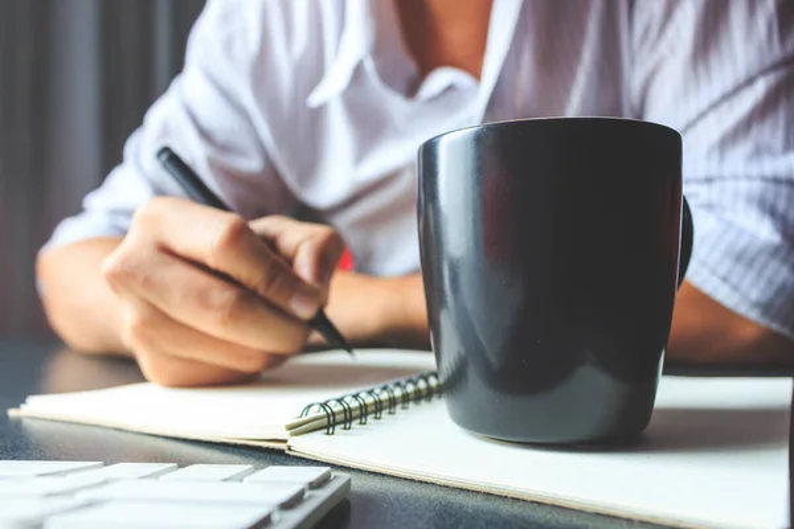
> Hey, how wide's the black coffee mug at column 553, row 271, in metres?
0.092 metres wide.
> distance from camera to the black coffee mug at column 553, row 271, in metres?
The depth is 0.275 metres.
